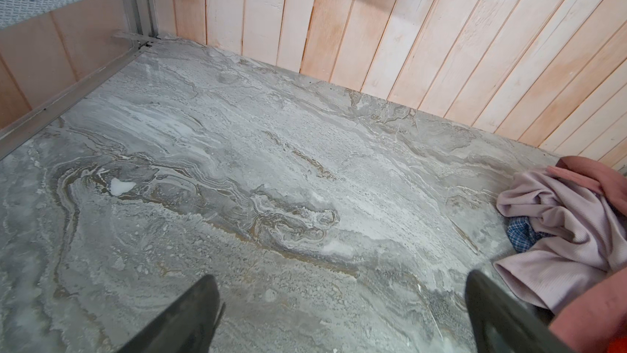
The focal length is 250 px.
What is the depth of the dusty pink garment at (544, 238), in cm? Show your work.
Real span ≈ 15.7 cm
Edges: (497, 271), (603, 197)
Apparent span = √((603 - 497)² + (271 - 197)²) = 129 px
Depth = focal length × real span / apparent span = 250 × 15.7 / 129 = 30.4 cm
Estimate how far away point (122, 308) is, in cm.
18.6
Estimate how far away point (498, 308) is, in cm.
7.4
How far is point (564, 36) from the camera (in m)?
0.479
